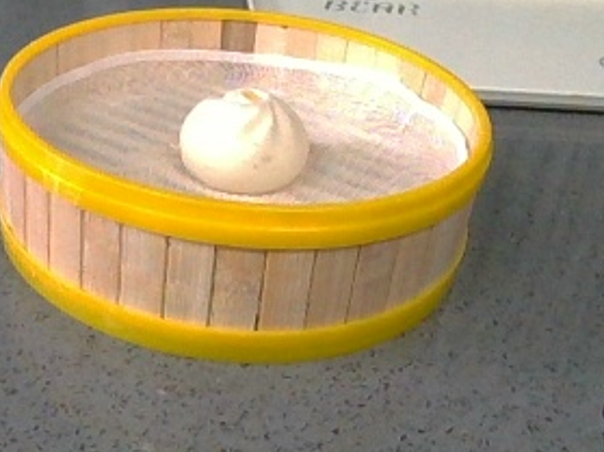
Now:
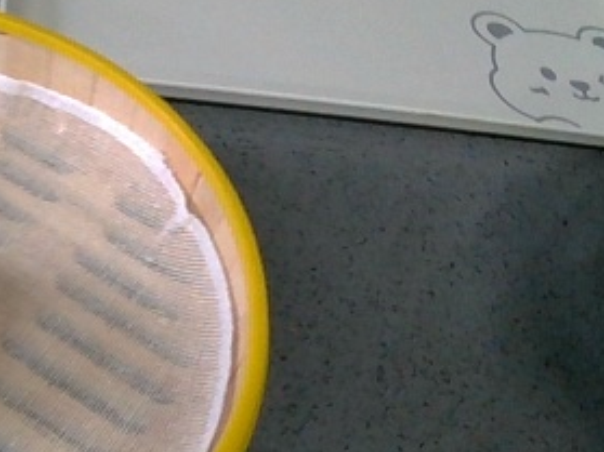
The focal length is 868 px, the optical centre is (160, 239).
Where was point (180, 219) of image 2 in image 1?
[414, 110]
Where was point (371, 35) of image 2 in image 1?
[522, 70]
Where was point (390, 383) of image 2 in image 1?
[580, 227]
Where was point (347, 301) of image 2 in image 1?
[537, 191]
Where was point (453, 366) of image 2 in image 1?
out of view
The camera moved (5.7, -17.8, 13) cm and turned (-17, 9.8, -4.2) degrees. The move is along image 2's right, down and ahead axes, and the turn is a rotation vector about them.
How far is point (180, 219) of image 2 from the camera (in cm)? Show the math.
Match in image 1: (414, 110)
Lens distortion: small
Corrected for the turn = (414, 110) rotated by (17, -9.8, 4.2) degrees = (292, -149)
Parallax in y = -149 - 219 = -368 px
Pixels from centre = -149 - 239 = -388 px
Depth = (focal length × move down - pixels from centre × move ahead) / parallax = (868 × (-17.8) - (-388) × 13) / (-368) = (-15450.4 - (-5044)) / (-368) = -10406.4 / (-368) = 28.3 cm
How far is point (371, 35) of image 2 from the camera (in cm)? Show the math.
Match in image 1: (522, 70)
Lens distortion: small
Corrected for the turn = (522, 70) rotated by (17, -9.8, 4.2) degrees = (406, -179)
Parallax in y = -179 - 35 = -214 px
Pixels from centre = -179 - 239 = -418 px
Depth = (focal length × move down - pixels from centre × move ahead) / parallax = (868 × (-17.8) - (-418) × 13) / (-214) = (-15450.4 - (-5434)) / (-214) = -10016.4 / (-214) = 46.8 cm
